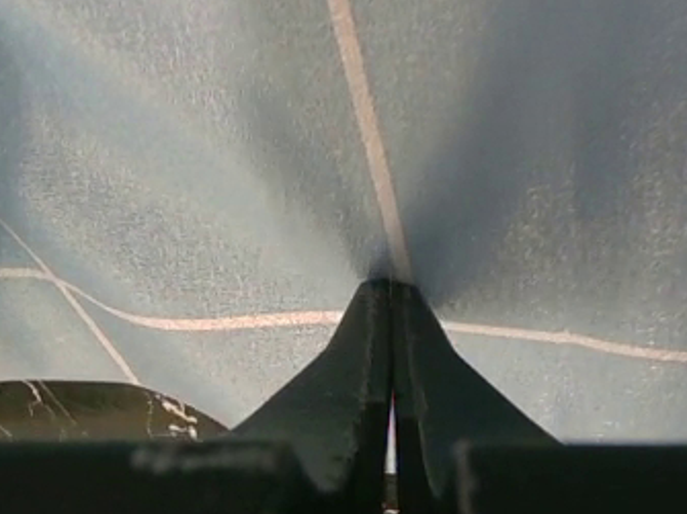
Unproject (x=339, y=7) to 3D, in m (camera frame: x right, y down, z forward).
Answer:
(0.000, -0.033, 0.103)

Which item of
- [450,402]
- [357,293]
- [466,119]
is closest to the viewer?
[450,402]

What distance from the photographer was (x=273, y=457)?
3.9cm

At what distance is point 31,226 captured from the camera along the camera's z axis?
0.164 metres

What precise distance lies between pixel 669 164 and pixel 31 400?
0.204m

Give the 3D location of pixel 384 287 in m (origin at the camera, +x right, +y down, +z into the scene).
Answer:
(0.008, 0.005, 0.145)

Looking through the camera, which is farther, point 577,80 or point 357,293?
point 357,293

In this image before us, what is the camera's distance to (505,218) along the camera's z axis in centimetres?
12.5

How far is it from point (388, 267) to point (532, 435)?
0.064 metres

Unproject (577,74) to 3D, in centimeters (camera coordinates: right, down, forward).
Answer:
(3.0, -2.4, 10.1)

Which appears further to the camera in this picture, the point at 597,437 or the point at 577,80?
the point at 597,437

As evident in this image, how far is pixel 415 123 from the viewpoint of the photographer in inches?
4.54

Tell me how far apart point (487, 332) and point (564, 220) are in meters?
0.035

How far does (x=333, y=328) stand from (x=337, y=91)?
2.40 inches

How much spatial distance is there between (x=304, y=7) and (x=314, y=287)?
0.062m

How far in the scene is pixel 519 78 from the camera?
0.104 meters

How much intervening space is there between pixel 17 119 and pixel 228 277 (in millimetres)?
47

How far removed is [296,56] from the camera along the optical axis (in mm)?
112

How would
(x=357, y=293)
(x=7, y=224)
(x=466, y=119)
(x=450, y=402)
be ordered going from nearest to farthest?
(x=450, y=402), (x=466, y=119), (x=357, y=293), (x=7, y=224)

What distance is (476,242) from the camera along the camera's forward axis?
13.1cm

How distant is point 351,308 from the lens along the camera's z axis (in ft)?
0.433

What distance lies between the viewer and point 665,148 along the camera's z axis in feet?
0.347

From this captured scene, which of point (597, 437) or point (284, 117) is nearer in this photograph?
point (284, 117)
